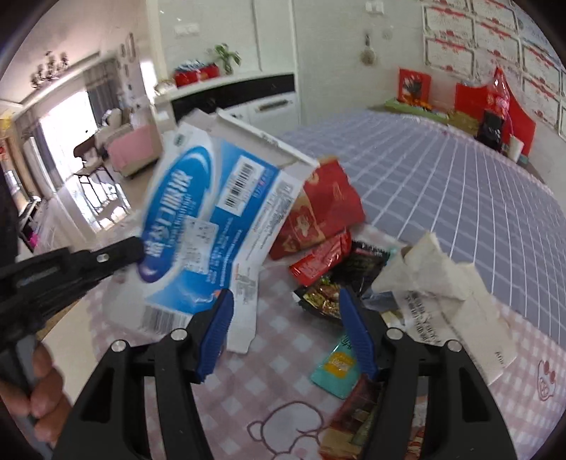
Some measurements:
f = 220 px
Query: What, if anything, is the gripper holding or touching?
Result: It seems to be holding a crumpled blue and white wrapper with a barcode on it.
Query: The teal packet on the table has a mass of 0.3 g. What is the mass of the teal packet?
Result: The teal packet has a mass of 0.3 g.
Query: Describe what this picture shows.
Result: Black gripper fingers are over a table scattered with crumpled wrappers and packets, with a bright room of furniture behind.
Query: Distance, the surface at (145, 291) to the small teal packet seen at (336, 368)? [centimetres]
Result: About 15.2 centimetres apart.
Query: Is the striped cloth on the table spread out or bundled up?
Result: Spread out
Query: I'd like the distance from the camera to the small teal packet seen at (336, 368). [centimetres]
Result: Roughly 13.3 centimetres from the viewpoint.
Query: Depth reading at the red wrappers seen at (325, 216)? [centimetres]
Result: Looks like 22.1 centimetres.
